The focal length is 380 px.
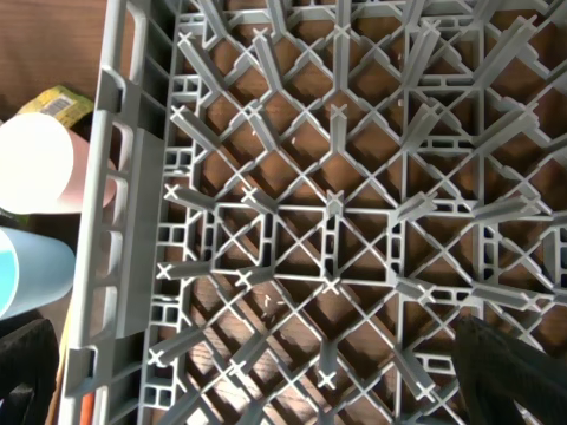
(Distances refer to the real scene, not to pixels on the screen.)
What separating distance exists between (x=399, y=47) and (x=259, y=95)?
0.123 metres

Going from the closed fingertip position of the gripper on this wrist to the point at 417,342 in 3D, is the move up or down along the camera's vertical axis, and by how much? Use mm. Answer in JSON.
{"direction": "down", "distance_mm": 61}

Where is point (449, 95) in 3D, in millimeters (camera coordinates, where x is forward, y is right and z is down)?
(309, 130, -93)

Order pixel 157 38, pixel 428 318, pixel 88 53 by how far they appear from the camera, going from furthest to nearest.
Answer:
1. pixel 88 53
2. pixel 157 38
3. pixel 428 318

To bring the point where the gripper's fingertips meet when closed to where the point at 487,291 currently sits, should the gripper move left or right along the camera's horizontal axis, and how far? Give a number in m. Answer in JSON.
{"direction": "right", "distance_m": 0.143}

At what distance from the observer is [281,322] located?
0.305 meters

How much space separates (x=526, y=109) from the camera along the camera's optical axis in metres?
0.222

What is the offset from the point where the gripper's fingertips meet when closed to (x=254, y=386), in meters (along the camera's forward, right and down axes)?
(0.217, -0.018, 0.108)

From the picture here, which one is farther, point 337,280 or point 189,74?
point 189,74

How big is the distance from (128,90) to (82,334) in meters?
0.175

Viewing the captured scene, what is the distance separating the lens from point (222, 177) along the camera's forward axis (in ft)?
1.097

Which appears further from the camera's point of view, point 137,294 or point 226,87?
point 226,87

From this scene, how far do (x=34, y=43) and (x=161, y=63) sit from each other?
17.0 centimetres

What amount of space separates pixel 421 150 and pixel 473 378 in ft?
0.802

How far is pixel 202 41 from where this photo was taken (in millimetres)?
340

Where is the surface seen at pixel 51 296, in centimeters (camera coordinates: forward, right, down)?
(31.0, -19.6, 7.1)

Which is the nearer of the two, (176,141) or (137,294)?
(137,294)

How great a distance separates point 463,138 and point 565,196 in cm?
8.6

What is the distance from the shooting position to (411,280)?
252 millimetres

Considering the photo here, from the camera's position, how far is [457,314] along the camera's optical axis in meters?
0.292

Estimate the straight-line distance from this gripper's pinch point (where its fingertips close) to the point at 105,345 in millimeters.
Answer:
215

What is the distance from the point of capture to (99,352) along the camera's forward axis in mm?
255

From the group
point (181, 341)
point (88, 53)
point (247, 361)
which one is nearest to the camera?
point (247, 361)

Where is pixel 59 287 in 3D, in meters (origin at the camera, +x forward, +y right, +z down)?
(0.317, -0.193, 0.065)

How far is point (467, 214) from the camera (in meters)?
0.293

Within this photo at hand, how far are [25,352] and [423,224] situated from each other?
0.280m

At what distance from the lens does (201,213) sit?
0.319 metres
